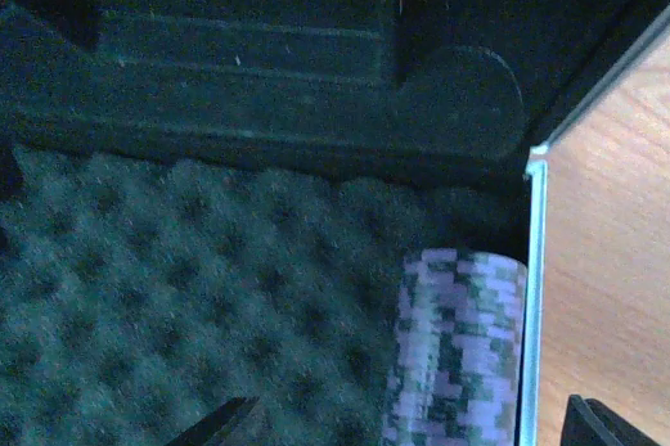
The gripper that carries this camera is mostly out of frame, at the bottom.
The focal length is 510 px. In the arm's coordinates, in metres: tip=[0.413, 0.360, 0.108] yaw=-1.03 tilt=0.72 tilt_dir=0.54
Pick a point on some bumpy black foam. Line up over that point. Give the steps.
Bumpy black foam: at (167, 291)
Where the gripper would land: (413, 412)
Gap right in the picture ~ -0.088 m
Gap up in the picture ~ 0.039 m
Picture right, in the arm's axes = (cos(yaw), sin(yaw)) = (cos(-1.03), sin(-1.03)) = (0.515, -0.857)
Picture up, in the arm's axes = (-sin(yaw), cos(yaw)) = (0.857, 0.515)
Move = gap right * picture right + gap up * picture up = -0.088 * (0.515, -0.857) + 0.039 * (0.857, 0.515) = (-0.012, 0.096) m
Goal = tip + move = (0.413, 0.360) + (-0.012, 0.096) = (0.401, 0.456) m
Length of the move = sqrt((-0.012)**2 + 0.096**2) = 0.097 m
Already lined up (within 0.02 m)? 0.097 >= 0.02, so no
